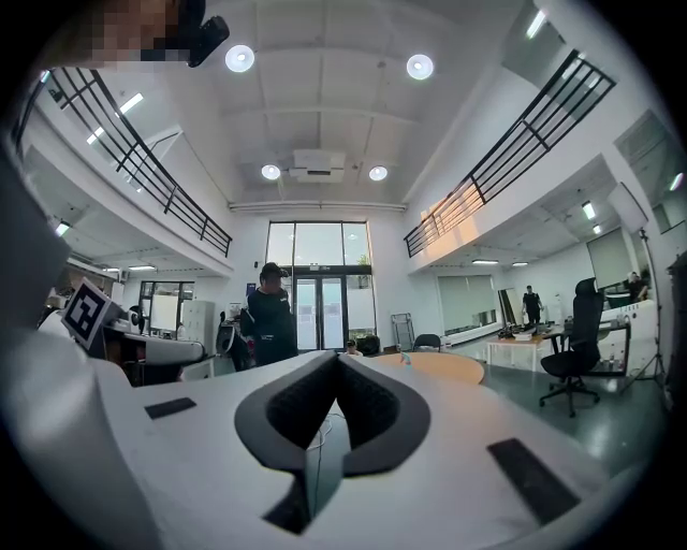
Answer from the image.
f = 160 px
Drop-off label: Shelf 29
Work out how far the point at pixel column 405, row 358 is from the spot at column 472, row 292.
About 6.49 m
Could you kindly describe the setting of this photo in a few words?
A high-ceilinged indoor office or lab
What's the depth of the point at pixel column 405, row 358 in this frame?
About 0.88 m
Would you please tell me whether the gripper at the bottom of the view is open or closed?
Partly open, tips nearly touching
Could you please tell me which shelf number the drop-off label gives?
The drop-off label gives shelf 29.
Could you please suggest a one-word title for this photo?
Workspace
